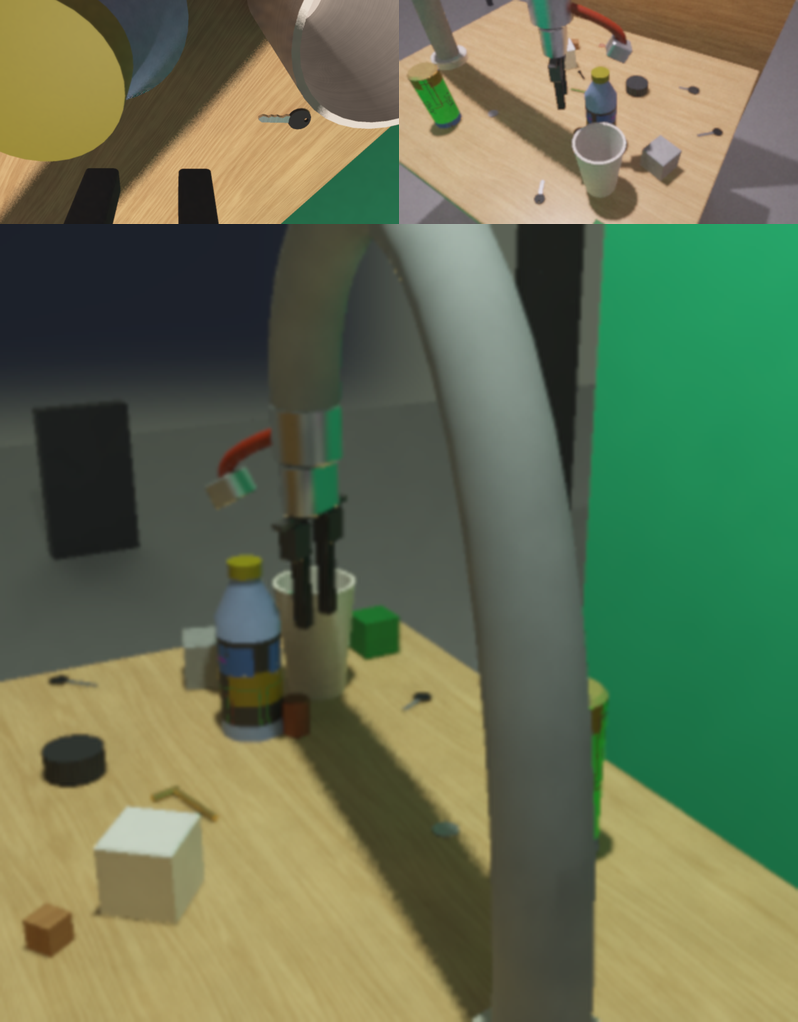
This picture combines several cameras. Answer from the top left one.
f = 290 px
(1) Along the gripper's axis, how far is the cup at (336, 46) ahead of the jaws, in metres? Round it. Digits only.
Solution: 0.07
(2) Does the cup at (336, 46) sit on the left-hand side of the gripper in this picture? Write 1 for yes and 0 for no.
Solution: 0
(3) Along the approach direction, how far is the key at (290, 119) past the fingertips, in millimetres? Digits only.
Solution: 113
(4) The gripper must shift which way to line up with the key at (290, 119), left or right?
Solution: right
